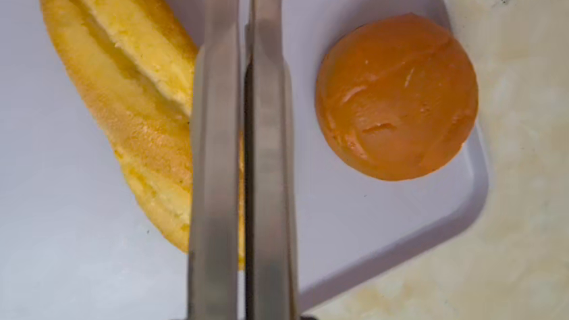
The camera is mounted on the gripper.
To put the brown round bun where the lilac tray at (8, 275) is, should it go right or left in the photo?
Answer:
Left
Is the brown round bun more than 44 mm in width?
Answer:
Yes
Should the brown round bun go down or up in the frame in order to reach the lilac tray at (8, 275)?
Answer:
Down
